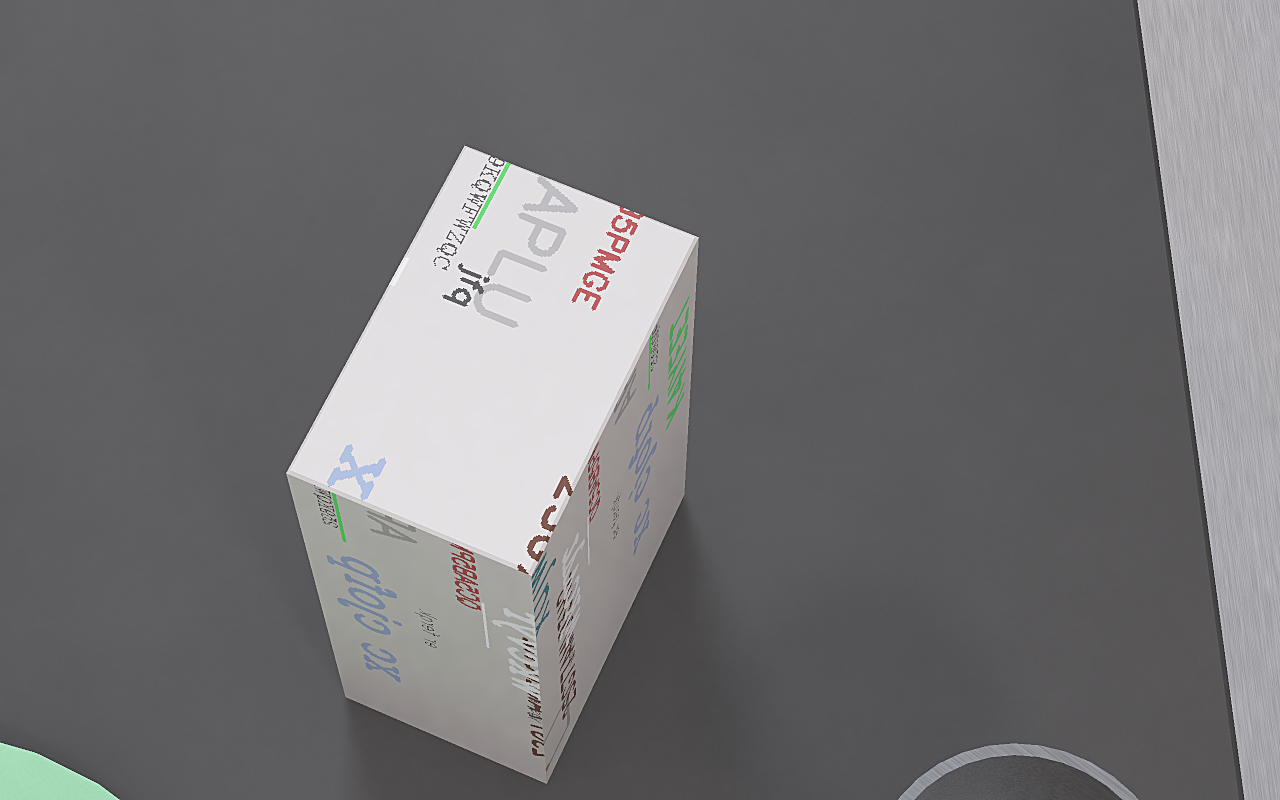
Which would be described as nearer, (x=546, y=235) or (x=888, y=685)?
(x=546, y=235)

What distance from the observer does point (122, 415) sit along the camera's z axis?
0.827 meters

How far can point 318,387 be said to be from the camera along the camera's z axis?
83.1cm

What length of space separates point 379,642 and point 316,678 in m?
0.068

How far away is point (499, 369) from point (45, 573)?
210 millimetres

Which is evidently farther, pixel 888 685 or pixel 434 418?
pixel 888 685

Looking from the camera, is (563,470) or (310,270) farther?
(310,270)

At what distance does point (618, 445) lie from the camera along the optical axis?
0.679 m

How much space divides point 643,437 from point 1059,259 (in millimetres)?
198

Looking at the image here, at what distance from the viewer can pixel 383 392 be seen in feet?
2.149

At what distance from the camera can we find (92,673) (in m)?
0.792

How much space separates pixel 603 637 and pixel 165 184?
0.685 feet

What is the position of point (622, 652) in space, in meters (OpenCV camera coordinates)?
(-0.005, 0.072, 0.796)

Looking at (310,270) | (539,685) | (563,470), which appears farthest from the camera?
(310,270)

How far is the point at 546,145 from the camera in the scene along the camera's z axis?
0.867 meters

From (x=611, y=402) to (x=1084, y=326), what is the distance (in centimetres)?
23.6

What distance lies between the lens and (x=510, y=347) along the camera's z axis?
66.0 centimetres

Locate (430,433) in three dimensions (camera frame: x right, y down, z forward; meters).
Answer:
(-0.049, 0.008, 0.651)

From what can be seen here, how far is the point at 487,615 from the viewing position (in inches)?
26.54

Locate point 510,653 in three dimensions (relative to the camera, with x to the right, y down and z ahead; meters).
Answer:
(-0.032, 0.063, 0.692)

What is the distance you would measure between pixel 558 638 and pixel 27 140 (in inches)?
10.79

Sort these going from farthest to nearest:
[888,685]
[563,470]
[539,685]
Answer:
[888,685] > [539,685] > [563,470]

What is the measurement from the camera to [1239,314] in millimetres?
1572
